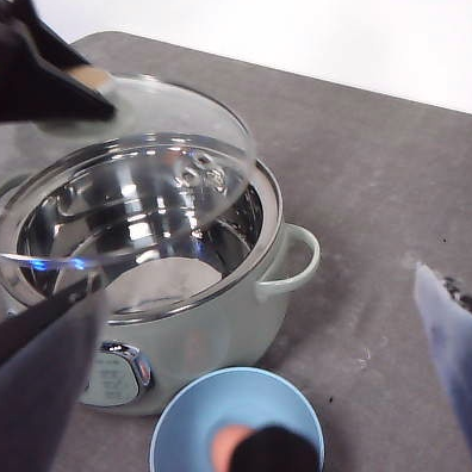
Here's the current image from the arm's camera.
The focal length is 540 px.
Find: distance between gripper tips and the blue ridged bowl located at 238,417. I need it in millimeters.
Around 332mm, I'd say.
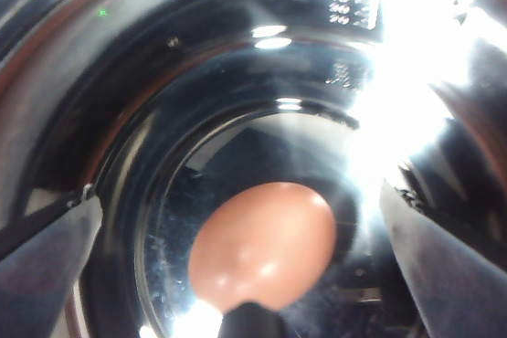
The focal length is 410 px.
Find: distance between gripper tips and the brown egg located at 263,243. I need it in millimeters.
Around 17mm, I'd say.
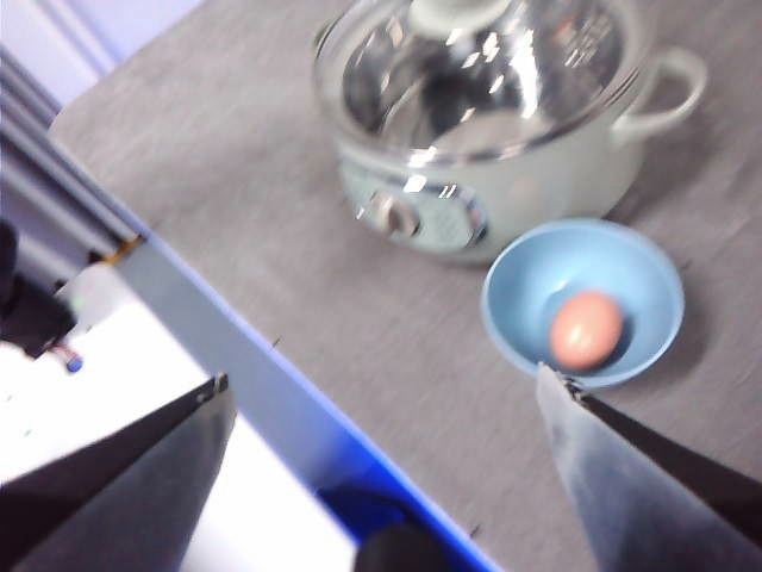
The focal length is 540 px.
Find: distance between gripper tips and the egg located at 586,330. I need it in millimeters.
Around 253mm, I'd say.
